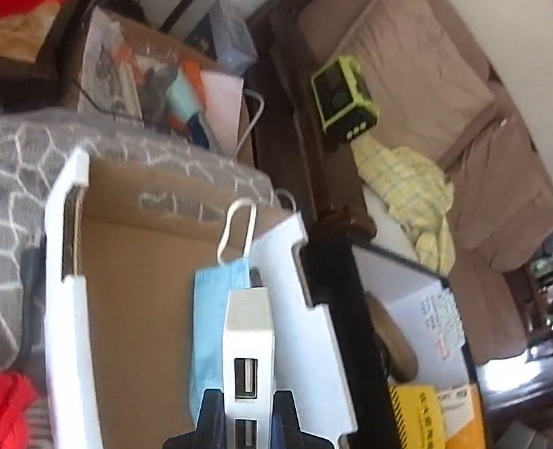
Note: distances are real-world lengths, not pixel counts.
Measured point to point, the spot at pixel 470,384 and the spot at pixel 320,408 are 39 cm apart.
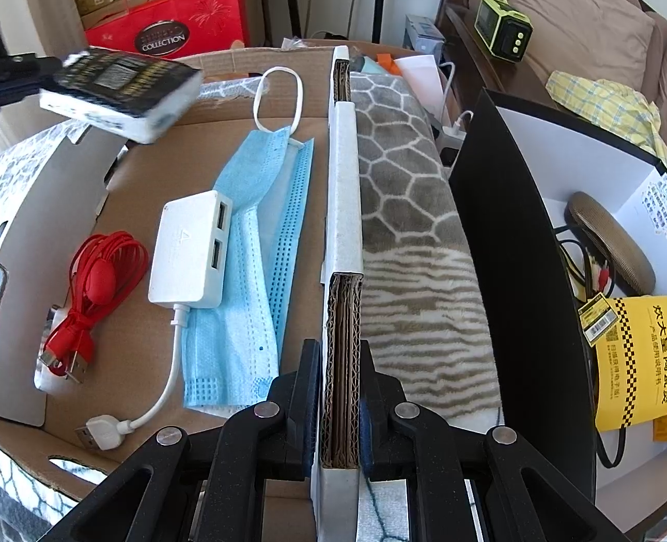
Measured point to point, the spot at pixel 298,0 and the spot at pixel 594,365 are 94 cm apart.
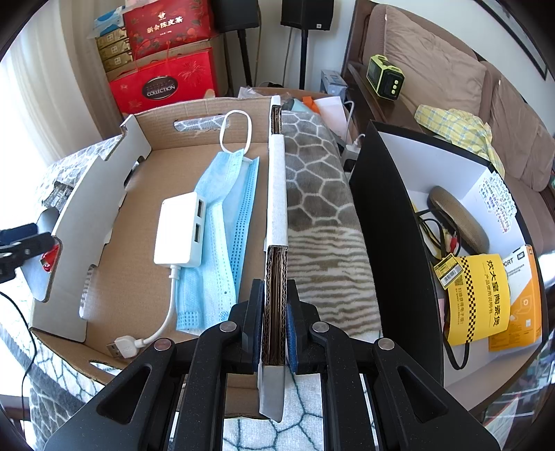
Measured point to point, the spot at pixel 270,260 and the spot at pixel 202,210 are 8 cm apart.
